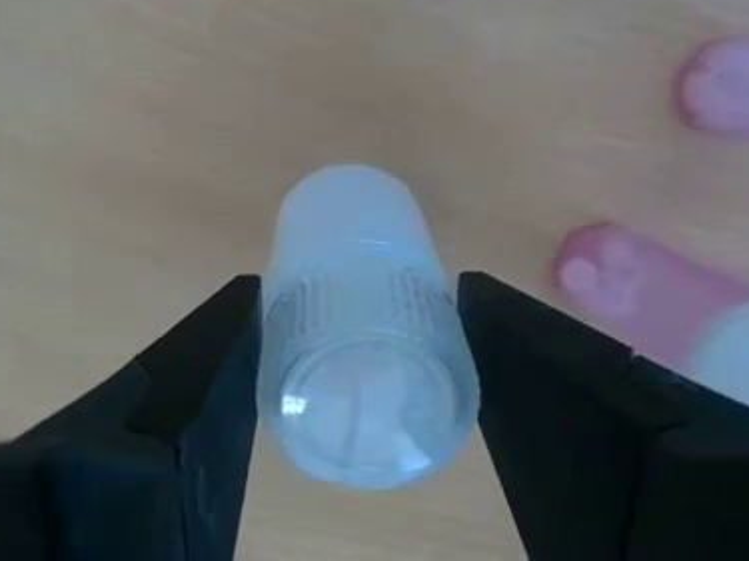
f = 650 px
i wonder if the small translucent bottle at (x=368, y=374) is wider than 0.05 metres No.
Can you tell how far the small translucent bottle at (x=368, y=374) is from the camera? A rough figure will do. Around 0.09 metres.
